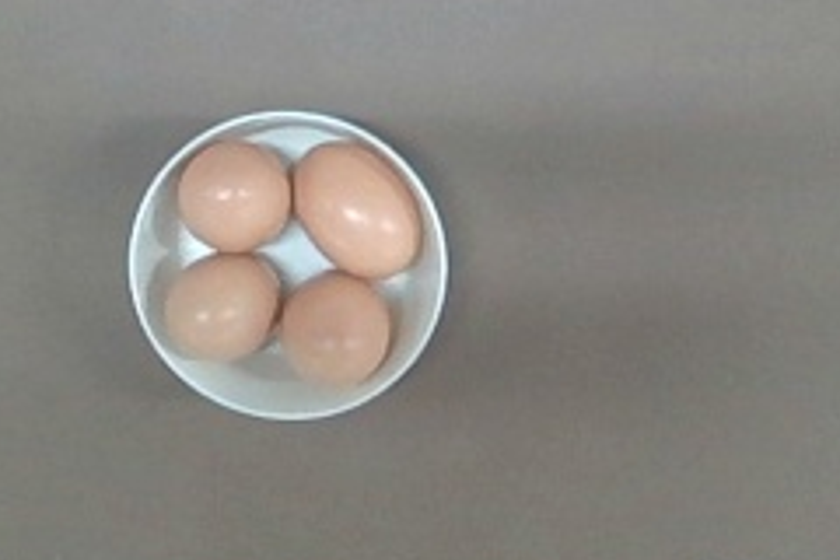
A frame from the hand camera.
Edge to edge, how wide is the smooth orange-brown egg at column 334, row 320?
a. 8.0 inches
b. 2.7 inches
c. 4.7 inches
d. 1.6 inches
d.
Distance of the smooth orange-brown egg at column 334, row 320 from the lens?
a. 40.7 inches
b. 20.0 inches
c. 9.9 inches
b.
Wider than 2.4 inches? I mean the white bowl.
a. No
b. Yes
b.
